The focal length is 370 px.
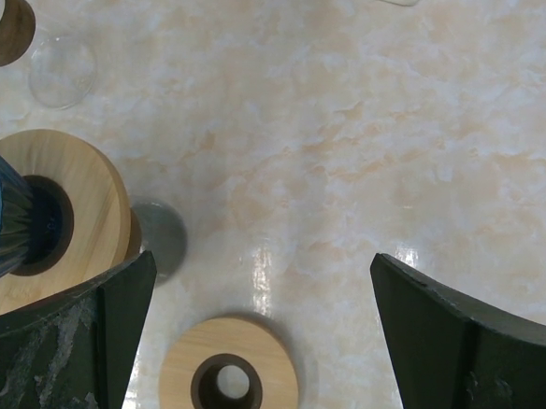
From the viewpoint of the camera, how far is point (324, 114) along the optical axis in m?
0.348

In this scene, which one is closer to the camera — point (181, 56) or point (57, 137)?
point (57, 137)

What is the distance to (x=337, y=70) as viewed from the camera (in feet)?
1.155

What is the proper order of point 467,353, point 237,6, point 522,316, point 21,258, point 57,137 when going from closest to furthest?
1. point 467,353
2. point 21,258
3. point 57,137
4. point 522,316
5. point 237,6

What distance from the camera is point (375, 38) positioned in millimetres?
351

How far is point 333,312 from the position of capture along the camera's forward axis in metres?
0.321

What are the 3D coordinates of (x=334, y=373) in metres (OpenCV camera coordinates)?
(0.053, 0.148, 0.314)

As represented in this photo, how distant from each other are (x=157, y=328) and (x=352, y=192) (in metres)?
0.222

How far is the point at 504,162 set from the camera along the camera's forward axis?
31.8cm

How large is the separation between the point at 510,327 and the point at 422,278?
3.7 centimetres

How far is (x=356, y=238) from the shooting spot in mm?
327

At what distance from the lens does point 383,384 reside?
0.307 metres

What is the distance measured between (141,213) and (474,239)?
30.7 centimetres

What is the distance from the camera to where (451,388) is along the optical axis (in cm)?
8.6

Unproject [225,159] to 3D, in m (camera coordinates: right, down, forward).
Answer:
(-0.046, -0.044, 0.356)

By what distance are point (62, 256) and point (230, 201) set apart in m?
0.165

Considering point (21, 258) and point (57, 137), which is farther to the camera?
point (57, 137)

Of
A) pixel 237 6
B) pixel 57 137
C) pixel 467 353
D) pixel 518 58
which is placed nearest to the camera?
pixel 467 353

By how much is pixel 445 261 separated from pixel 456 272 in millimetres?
12

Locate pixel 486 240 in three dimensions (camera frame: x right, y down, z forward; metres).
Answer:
(0.183, 0.031, 0.311)

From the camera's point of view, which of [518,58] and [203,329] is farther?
[518,58]

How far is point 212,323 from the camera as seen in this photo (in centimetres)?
30.8

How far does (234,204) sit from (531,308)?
0.270 metres
